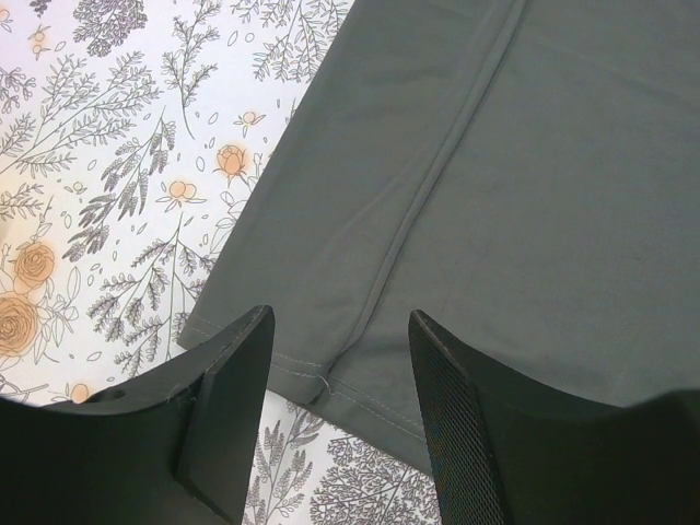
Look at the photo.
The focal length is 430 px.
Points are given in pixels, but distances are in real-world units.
A straight line from the point at (395, 393) to the point at (160, 444) would be 7.7 in long.
The z-distance from the camera to the point at (486, 183) is 10.0 in.
From the lens, the point at (580, 161) is about 9.8 in away.
Between the point at (160, 444) and the point at (301, 304), the object deeper in the scene is the point at (301, 304).
